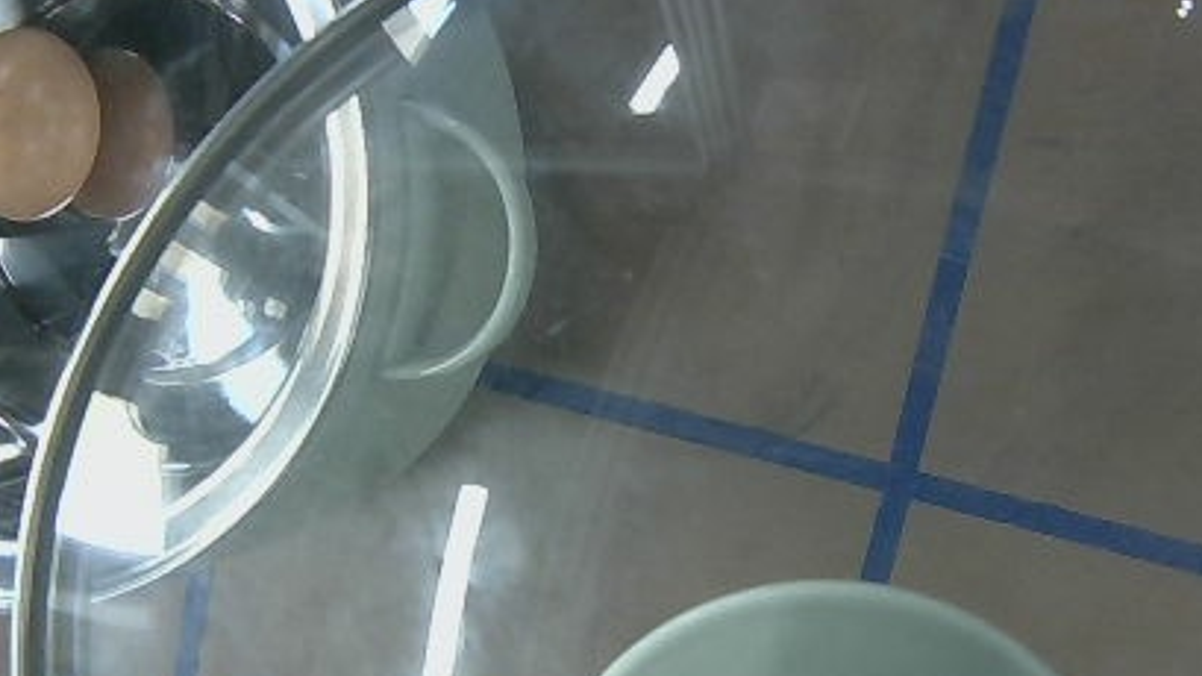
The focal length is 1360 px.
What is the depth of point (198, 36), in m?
0.444
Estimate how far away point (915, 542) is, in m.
0.450
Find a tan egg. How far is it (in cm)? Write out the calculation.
Location: (27, 110)
Edge pixels: (24, 27), (24, 218)
Size in pixels = 218 − 27 = 191 px
True size ≈ 5.6 cm
Depth = focal length × true size / size in pixels = 1360 × 5.6 / 191 = 39.9 cm
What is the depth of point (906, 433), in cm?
43.6
